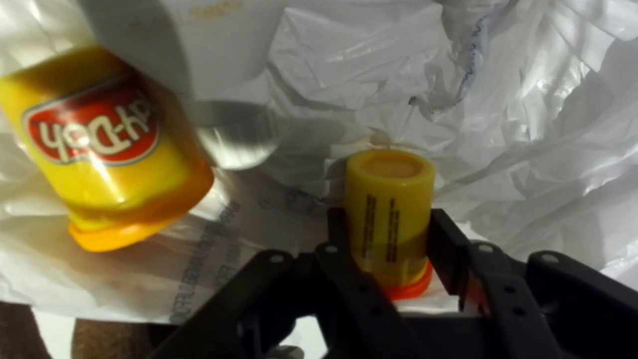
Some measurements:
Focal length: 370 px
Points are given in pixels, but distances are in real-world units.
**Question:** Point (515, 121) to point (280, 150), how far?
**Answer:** 11.3 cm

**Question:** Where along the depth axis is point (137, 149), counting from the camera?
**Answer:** 11.0 cm

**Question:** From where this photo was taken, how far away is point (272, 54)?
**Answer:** 13.7 cm

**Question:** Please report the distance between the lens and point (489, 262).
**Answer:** 11.7 cm

